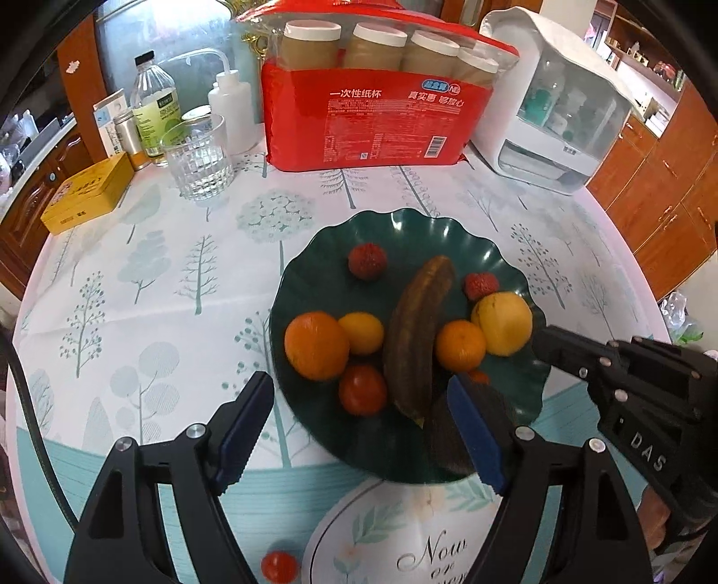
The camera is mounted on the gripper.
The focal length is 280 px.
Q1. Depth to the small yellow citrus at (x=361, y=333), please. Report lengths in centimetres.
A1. 19.2 centimetres.

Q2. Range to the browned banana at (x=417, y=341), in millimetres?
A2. 182 millimetres.

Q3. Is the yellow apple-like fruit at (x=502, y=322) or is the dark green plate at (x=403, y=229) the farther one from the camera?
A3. The dark green plate.

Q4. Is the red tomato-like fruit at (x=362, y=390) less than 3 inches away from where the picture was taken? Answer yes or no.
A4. No.

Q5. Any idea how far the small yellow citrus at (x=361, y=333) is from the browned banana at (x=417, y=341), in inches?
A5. 1.5 inches.

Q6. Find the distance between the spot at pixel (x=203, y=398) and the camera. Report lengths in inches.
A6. 7.2 inches.

